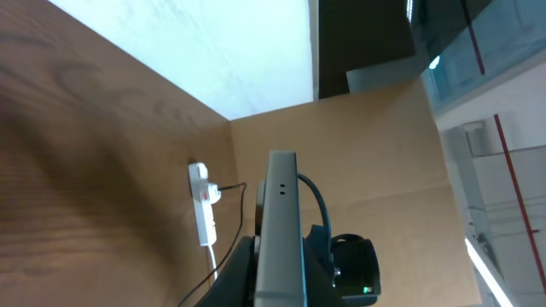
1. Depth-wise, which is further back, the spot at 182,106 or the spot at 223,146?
the spot at 223,146
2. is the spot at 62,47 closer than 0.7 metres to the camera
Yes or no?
yes
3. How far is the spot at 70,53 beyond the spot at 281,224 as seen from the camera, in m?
approximately 0.310 metres
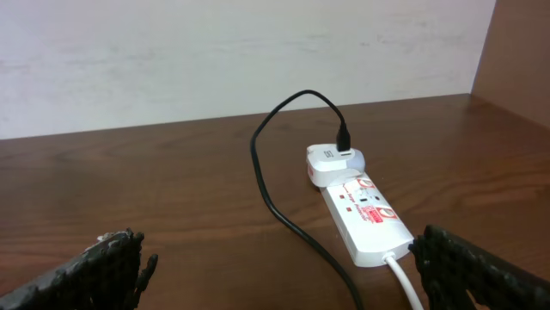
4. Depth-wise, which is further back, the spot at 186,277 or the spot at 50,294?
the spot at 186,277
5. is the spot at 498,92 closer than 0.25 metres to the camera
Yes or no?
no
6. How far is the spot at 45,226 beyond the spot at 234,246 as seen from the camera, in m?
approximately 0.048 metres
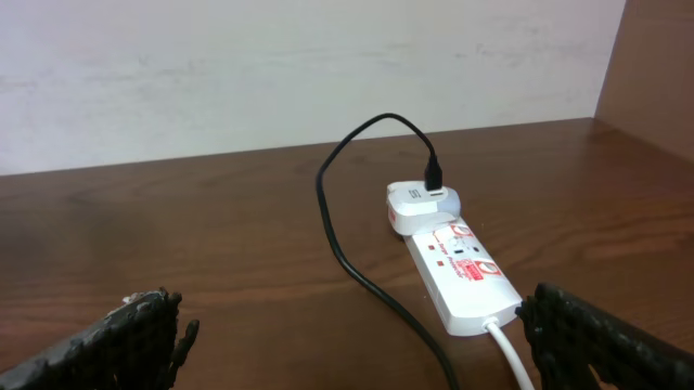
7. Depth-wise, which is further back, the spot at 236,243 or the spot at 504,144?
the spot at 504,144
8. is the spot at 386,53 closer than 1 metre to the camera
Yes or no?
yes
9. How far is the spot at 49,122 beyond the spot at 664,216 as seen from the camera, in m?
approximately 0.149 metres
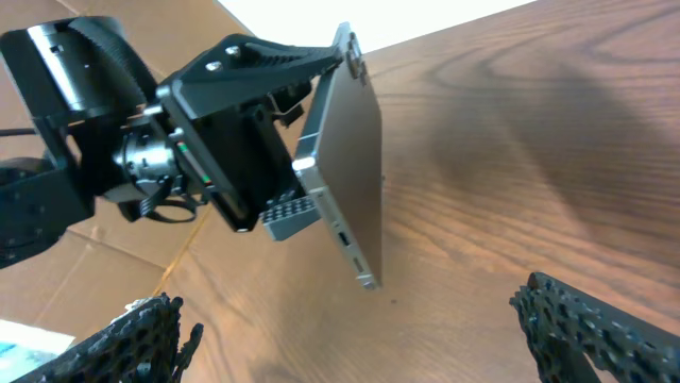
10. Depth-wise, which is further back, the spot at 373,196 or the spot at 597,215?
the spot at 597,215
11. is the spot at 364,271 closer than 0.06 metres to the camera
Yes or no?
no
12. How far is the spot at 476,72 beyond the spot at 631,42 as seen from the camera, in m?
approximately 0.126 metres
